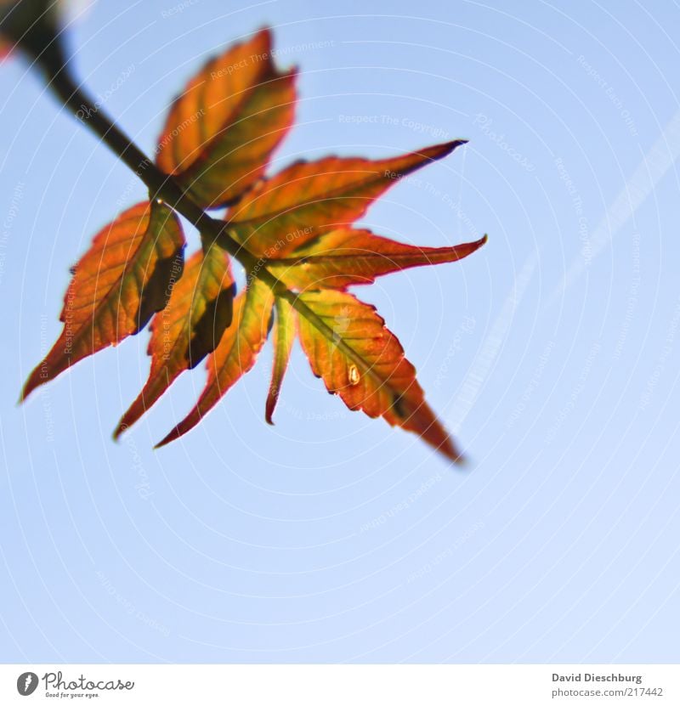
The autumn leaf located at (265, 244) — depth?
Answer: about 7.3 inches
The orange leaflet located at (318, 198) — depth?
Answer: about 7.2 inches
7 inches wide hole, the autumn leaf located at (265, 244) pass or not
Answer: yes
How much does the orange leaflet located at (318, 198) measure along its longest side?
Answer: about 1.8 inches
